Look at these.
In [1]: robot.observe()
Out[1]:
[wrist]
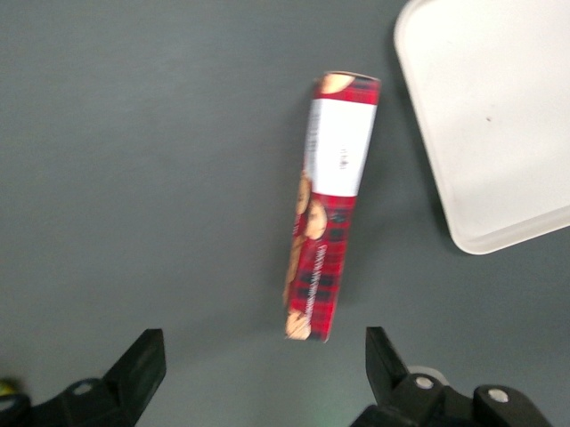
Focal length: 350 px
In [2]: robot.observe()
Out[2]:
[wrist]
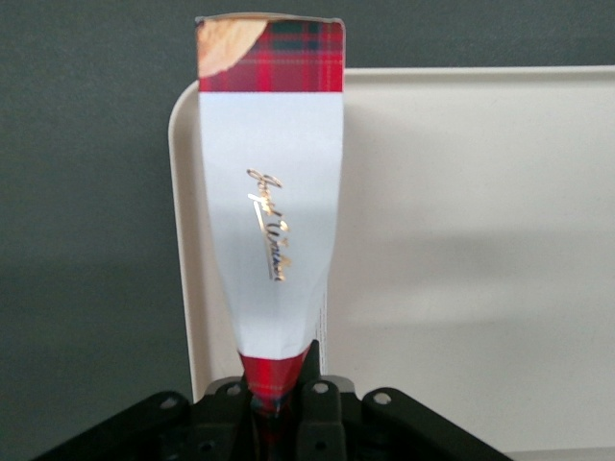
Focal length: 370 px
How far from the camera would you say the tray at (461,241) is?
22.0 centimetres

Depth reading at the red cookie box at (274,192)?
9.4 centimetres

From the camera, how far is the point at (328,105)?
9.2 centimetres

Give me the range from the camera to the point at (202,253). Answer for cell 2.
21.8 centimetres

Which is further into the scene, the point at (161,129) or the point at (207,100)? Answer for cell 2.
The point at (161,129)

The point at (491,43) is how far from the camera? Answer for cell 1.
31.8 centimetres

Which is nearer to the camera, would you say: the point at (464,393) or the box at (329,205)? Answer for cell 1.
The box at (329,205)

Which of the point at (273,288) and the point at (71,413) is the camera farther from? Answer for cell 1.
The point at (273,288)

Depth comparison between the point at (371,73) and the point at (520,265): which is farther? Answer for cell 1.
The point at (520,265)

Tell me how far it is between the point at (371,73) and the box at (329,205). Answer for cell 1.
14.3 centimetres

